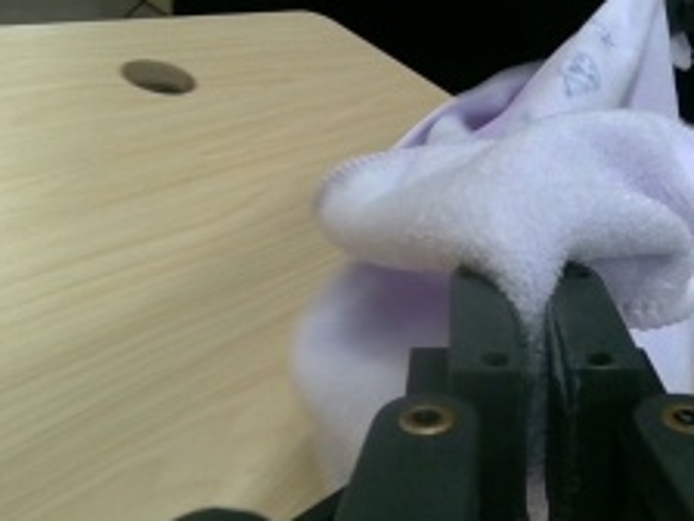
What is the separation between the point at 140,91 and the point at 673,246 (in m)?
0.436

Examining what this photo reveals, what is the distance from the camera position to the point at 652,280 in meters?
0.118

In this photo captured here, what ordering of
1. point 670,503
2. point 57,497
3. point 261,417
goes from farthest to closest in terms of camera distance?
point 261,417, point 57,497, point 670,503

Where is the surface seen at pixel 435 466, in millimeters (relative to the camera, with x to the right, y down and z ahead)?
(9, 20, 63)

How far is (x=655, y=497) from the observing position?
60 millimetres

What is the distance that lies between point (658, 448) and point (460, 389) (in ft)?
0.077

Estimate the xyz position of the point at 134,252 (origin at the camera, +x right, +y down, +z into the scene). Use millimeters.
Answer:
(-104, -4, 360)

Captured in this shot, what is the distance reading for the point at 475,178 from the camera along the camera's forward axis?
105mm

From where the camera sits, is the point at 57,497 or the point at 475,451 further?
the point at 57,497

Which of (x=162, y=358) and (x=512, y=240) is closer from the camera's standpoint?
(x=512, y=240)

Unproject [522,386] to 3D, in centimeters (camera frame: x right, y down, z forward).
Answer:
(2.1, 1.5, 7.6)

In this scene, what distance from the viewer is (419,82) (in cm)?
64.1

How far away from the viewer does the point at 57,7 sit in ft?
6.444

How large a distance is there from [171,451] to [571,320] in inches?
8.90

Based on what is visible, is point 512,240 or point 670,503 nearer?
point 670,503

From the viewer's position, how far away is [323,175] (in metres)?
0.466

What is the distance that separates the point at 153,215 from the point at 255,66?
22.5 cm

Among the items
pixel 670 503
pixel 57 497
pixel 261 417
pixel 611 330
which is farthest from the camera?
pixel 261 417

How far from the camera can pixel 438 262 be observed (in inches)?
4.31

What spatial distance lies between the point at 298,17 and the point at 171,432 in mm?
502

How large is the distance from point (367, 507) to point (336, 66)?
58.9cm

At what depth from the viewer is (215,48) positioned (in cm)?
57.1

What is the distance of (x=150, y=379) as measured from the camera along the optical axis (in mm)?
301
